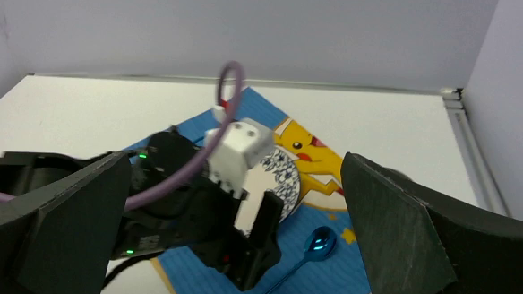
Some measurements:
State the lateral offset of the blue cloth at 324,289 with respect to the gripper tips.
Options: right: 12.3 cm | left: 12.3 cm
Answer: right: 12.3 cm
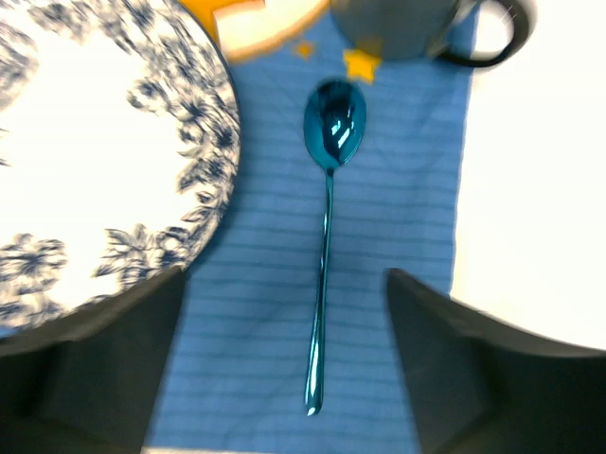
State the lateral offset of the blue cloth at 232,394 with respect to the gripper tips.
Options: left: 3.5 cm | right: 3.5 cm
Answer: left: 3.5 cm
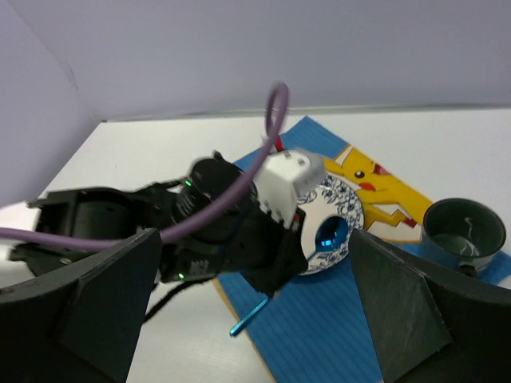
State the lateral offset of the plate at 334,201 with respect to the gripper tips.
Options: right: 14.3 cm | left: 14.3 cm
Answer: right: 14.3 cm
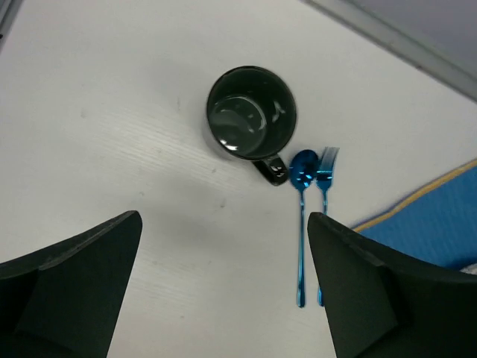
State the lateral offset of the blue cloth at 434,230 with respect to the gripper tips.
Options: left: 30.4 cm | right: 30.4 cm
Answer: right: 30.4 cm
